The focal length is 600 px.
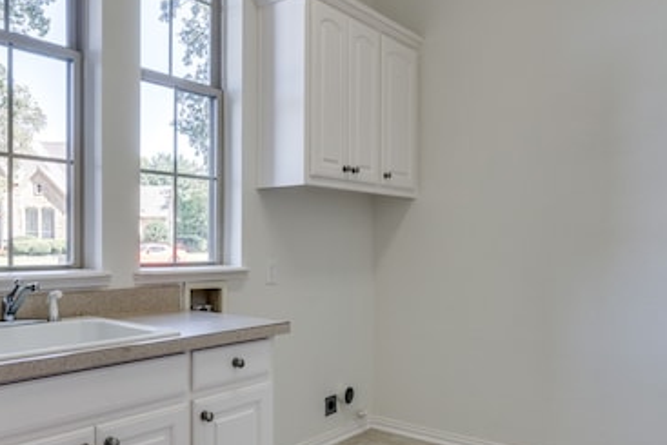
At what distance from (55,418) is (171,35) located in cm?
185

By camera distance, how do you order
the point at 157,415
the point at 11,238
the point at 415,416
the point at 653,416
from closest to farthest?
the point at 157,415 → the point at 11,238 → the point at 653,416 → the point at 415,416

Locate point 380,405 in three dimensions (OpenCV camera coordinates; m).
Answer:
(0.28, 1.13, 3.68)

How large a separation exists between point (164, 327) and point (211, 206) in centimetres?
103

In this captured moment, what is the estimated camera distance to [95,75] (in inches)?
87.3

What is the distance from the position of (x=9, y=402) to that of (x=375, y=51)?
250 cm

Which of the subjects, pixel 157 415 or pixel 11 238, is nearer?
pixel 157 415

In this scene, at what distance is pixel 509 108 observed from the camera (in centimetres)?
331

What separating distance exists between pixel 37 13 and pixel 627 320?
288cm

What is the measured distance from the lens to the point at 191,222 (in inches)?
107

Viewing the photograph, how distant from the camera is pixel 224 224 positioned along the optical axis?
2.85m

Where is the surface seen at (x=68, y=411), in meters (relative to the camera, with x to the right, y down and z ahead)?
(-0.67, 0.48, 1.44)

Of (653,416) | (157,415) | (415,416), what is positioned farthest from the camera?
(415,416)

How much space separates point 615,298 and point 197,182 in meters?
2.07

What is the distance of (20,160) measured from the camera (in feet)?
6.72

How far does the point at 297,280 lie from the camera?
3.14 meters

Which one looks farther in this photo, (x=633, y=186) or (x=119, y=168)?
(x=633, y=186)

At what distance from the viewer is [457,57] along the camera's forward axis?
11.4 ft

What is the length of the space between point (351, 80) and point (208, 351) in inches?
67.6

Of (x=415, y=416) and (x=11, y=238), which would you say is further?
(x=415, y=416)

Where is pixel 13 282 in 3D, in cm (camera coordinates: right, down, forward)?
(-105, 20, 187)

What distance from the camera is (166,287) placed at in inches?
94.2

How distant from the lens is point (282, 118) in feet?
9.36
